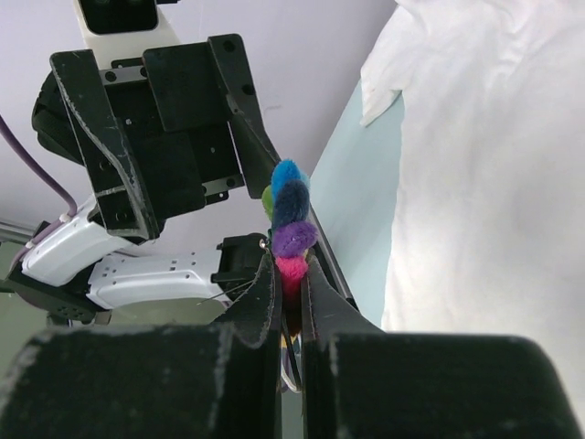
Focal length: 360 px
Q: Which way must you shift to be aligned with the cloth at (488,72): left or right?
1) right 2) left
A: 1
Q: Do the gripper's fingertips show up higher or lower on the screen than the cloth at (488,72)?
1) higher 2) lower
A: 2
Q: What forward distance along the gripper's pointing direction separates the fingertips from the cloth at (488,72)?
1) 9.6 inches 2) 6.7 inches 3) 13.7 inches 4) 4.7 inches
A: 1
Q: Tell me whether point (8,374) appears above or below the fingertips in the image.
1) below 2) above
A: 1
